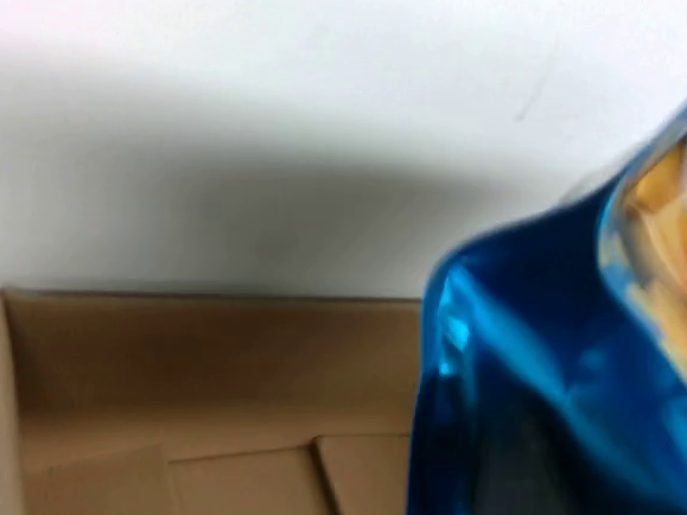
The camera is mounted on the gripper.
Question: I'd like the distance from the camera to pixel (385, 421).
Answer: 47.0 centimetres.

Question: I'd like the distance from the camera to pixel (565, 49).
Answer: 29.3 centimetres.

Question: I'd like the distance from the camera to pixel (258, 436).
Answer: 41.0 centimetres.

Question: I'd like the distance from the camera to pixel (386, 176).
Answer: 31.5 centimetres.

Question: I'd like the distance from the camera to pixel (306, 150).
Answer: 28.6 centimetres.

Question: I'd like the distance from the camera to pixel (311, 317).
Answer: 36.2 centimetres.

